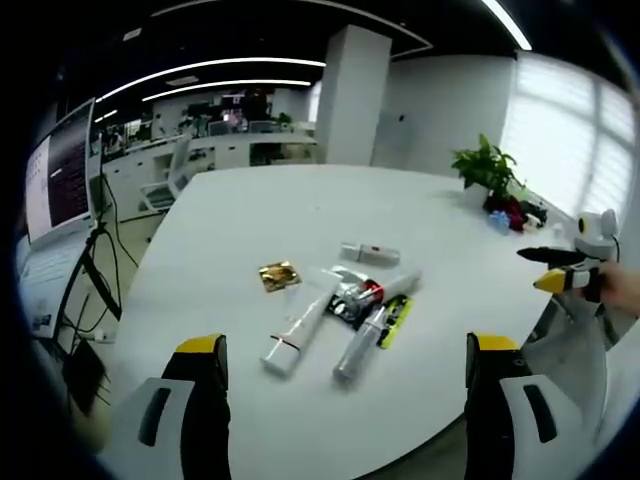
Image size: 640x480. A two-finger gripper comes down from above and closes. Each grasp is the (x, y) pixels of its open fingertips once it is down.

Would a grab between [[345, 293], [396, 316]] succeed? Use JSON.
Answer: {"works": true}

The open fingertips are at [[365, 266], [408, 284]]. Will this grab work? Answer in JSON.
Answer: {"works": false, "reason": "finger_hits_object"}

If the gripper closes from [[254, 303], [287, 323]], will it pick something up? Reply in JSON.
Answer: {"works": false, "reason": "finger_hits_object"}

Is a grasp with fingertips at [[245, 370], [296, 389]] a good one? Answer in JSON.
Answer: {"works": false, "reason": "misses"}

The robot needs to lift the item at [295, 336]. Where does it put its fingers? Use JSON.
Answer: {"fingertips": [[284, 309], [326, 324]]}

